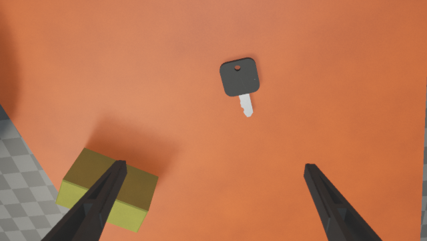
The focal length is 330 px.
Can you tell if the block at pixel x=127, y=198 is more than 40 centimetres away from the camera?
No.
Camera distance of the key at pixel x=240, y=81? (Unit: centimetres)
Looks like 22.1 centimetres.
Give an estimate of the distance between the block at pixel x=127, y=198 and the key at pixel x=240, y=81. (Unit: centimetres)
The distance is about 11.6 centimetres.
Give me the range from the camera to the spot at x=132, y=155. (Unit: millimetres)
261 millimetres from the camera.
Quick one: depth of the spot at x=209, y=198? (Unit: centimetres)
28.0 centimetres or so.
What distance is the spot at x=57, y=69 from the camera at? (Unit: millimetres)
Depth: 227 millimetres.
